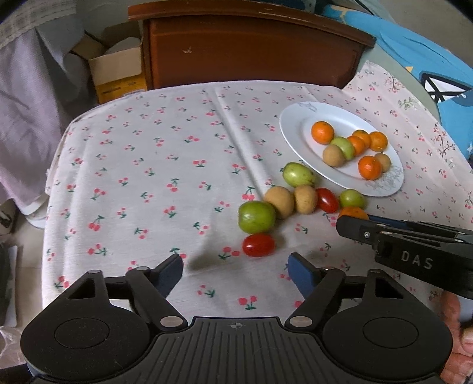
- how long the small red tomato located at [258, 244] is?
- 2.7 cm.
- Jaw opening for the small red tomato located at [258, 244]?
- 1.9 cm.
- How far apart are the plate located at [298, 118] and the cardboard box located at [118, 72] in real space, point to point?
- 40.2 cm.
